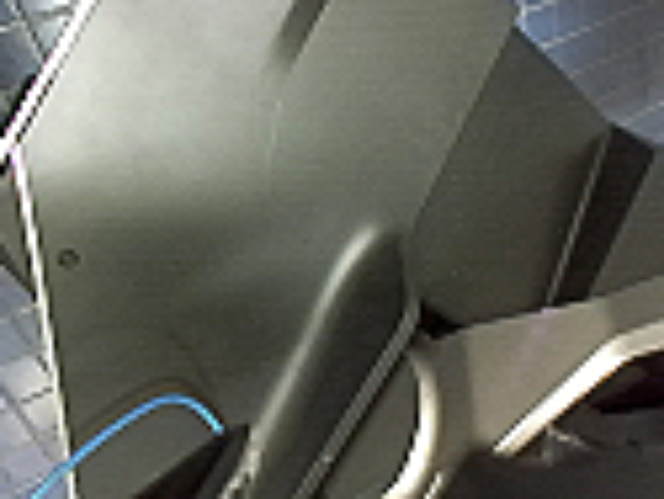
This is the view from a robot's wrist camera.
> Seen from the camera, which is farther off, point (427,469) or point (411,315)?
point (411,315)
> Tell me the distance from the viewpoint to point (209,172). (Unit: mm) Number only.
264
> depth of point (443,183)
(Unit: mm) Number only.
376
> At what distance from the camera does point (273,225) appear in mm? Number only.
285
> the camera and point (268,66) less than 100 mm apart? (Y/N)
N
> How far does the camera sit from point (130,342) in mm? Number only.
256
